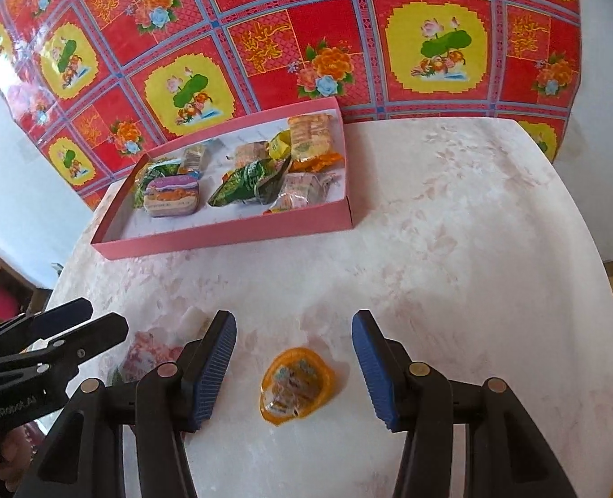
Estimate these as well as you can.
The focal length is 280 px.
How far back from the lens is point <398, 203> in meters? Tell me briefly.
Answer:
Looking through the camera, point <398, 203> is about 0.212 meters away.
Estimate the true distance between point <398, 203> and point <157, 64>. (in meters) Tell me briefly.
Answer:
Going straight from point <398, 203> to point <157, 64> covers 0.309 meters.
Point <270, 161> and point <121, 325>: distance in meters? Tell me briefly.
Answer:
Measured point to point, point <270, 161> and point <121, 325> are 0.183 meters apart.
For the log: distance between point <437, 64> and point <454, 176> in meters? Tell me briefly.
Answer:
The distance from point <437, 64> to point <454, 176> is 0.134 meters.
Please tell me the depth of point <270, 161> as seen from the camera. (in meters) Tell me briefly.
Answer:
Looking through the camera, point <270, 161> is about 0.241 meters away.
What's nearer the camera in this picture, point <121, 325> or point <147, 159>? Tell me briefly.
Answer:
Of point <121, 325> and point <147, 159>, the shallower in depth is point <121, 325>.
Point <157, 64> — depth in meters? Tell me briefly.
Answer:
The distance from the camera to point <157, 64> is 0.237 meters.
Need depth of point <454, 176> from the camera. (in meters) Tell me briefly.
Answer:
From the lens, point <454, 176> is about 0.209 meters away.
